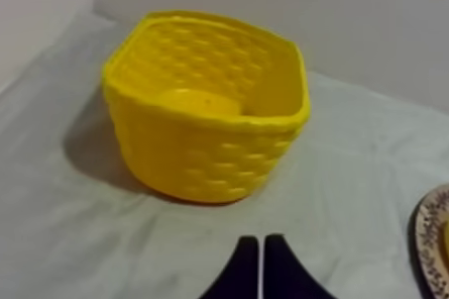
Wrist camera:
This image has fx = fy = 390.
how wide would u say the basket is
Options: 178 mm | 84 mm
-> 178 mm
